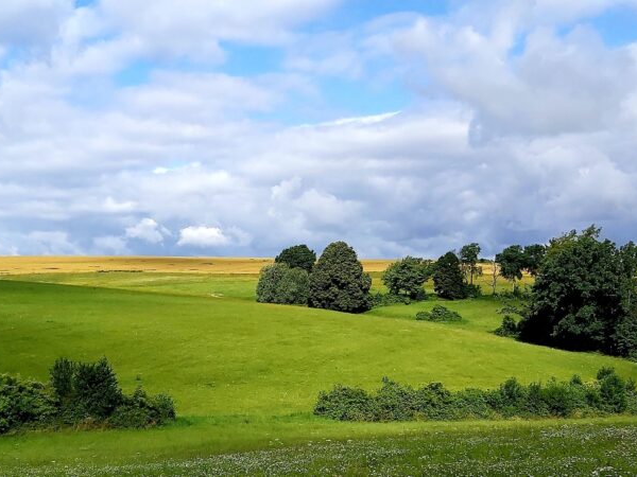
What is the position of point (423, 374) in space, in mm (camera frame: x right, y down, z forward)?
(9561, 12548, 62675)

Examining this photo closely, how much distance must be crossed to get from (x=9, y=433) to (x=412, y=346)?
4554cm

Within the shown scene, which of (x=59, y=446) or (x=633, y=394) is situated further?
(x=633, y=394)

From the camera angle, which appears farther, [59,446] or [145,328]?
[145,328]

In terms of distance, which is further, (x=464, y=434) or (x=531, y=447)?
(x=464, y=434)

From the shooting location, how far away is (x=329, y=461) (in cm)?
2522

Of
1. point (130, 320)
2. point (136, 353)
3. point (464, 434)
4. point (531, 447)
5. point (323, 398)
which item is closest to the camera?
point (531, 447)

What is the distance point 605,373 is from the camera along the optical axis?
58.0 m

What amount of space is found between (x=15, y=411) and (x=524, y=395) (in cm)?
3481

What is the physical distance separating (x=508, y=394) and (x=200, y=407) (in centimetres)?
2271

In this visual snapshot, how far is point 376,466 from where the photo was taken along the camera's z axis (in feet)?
76.6

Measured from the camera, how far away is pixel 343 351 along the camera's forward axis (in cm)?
6979

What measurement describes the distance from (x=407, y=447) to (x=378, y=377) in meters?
32.5

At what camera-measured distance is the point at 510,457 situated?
2456 centimetres

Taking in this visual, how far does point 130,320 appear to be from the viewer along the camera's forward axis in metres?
76.2

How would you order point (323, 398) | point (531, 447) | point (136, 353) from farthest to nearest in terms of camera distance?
point (136, 353) > point (323, 398) > point (531, 447)

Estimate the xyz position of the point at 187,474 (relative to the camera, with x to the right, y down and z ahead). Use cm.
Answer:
(-462, 833, 2360)

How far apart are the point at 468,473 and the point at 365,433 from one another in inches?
741

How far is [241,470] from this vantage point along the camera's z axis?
79.2 ft

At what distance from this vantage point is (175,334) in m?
71.5

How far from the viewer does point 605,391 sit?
5277 centimetres

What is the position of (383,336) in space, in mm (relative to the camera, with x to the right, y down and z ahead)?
(7466, 11325, 78306)

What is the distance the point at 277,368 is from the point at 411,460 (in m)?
38.1
